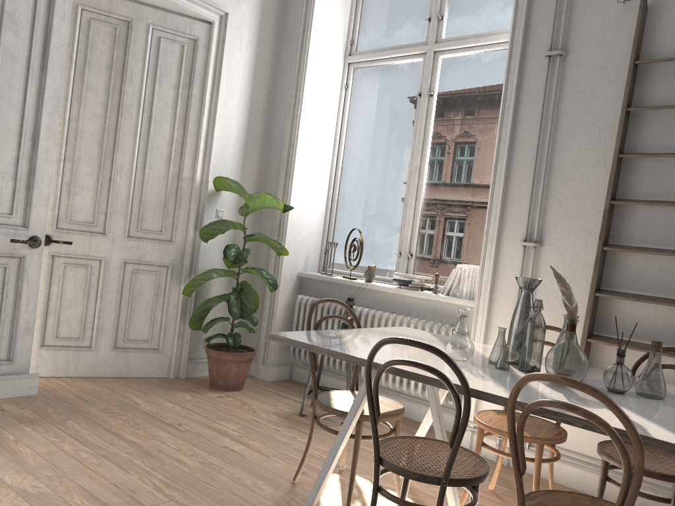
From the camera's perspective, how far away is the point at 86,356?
4333mm

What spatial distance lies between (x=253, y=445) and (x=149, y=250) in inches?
73.1

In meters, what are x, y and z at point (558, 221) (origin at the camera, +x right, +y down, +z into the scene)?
(1.32, -0.22, 3.48)

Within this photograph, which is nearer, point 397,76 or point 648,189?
point 648,189

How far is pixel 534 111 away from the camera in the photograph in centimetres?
362

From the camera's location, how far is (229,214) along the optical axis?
490 centimetres

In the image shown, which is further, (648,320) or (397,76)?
(397,76)

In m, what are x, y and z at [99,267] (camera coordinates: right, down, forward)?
(-1.77, 0.07, 4.35)

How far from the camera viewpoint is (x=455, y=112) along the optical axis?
4.54m

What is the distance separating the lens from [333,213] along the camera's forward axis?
206 inches

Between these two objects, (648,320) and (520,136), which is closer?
(648,320)

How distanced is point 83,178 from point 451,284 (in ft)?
9.12

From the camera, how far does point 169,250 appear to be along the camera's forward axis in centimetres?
455

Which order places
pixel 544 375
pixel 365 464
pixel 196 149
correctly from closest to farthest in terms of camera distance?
pixel 544 375 → pixel 365 464 → pixel 196 149

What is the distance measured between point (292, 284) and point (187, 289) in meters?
0.97

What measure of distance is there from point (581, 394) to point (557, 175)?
1.79 m

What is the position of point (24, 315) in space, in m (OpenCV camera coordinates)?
(-2.00, 0.37, 3.74)

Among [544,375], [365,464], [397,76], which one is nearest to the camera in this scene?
[544,375]

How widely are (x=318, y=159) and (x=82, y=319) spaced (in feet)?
7.57

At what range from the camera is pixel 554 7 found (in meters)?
3.53

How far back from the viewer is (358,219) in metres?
5.08

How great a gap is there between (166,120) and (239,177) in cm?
76

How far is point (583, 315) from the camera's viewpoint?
3.35 metres
